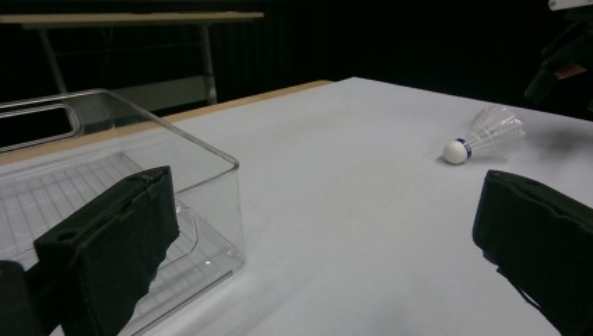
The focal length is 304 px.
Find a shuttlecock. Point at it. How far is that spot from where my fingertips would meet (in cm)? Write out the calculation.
Where the fingertips would meet: pixel (324, 185), depth ≈ 11.2 cm
Shuttlecock: pixel (483, 135), depth ≈ 34.7 cm
Ahead = object depth − fingertip depth = 34.7 − 11.2 = 23.5 cm
Right of the fingertips ≈ 20.6 cm
Down from the fingertips ≈ -4.4 cm
Straight-line distance = √(ahead² + right² + down²) = √(23.5² + 20.6² + (-4.4)²) = 31.6 cm
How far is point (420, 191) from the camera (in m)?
0.301
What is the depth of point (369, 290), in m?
0.197
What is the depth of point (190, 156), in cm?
22.4
